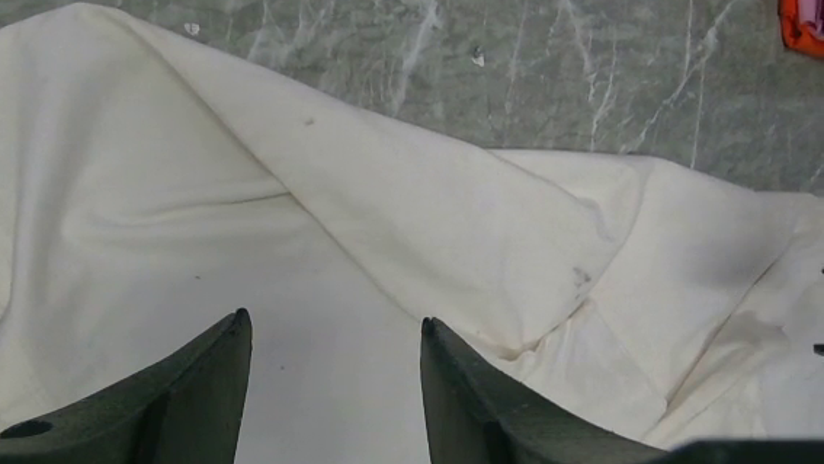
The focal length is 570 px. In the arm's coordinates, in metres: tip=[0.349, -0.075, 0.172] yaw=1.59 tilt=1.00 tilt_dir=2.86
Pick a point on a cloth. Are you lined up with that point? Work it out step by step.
Cloth: at (128, 184)
Spot straight below the gripper: (219, 308)
Gap right in the picture ~ -0.046 m
Gap up in the picture ~ 0.061 m
Picture right, in the arm's axes = (cos(yaw), sin(yaw)) = (cos(1.59), sin(1.59)) = (-0.019, 1.000)
Picture up, in the arm's axes = (-sin(yaw), cos(yaw)) = (-1.000, -0.019)
Move = gap right * picture right + gap up * picture up = -0.046 * (-0.019, 1.000) + 0.061 * (-1.000, -0.019) = (-0.060, -0.047) m
Goal = tip + move = (0.349, -0.075) + (-0.060, -0.047) = (0.289, -0.122) m
Length of the move = sqrt((-0.060)**2 + (-0.047)**2) = 0.076 m
Lined up (within 0.02 m)? 0.076 >= 0.02, so no
